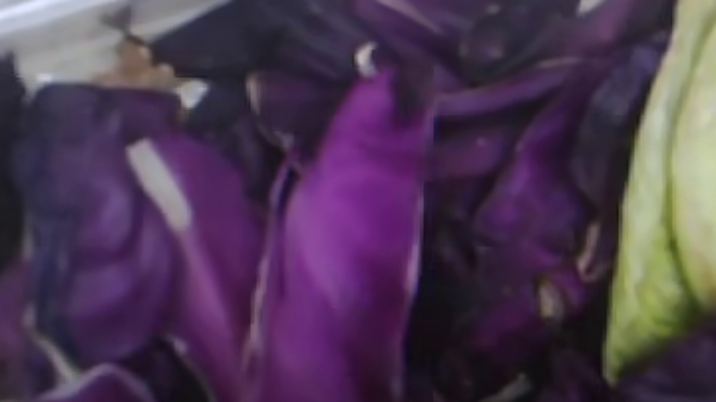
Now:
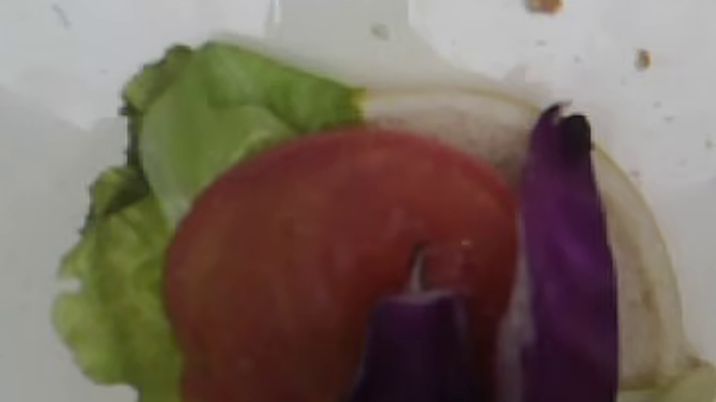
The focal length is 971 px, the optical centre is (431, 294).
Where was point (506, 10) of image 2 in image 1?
out of view
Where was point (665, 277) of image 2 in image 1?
out of view
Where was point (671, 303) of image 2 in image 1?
out of view
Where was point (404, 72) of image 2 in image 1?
out of view
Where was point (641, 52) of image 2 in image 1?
out of view
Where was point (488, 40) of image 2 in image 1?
out of view
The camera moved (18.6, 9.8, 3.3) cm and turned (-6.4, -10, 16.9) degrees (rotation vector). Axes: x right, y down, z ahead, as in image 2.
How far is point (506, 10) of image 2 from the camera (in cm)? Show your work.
Match in image 1: out of view, so can't triangulate
Estimated depth ≈ 15.9 cm
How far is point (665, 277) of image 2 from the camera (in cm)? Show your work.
Match in image 1: out of view, so can't triangulate
Estimated depth ≈ 17.1 cm
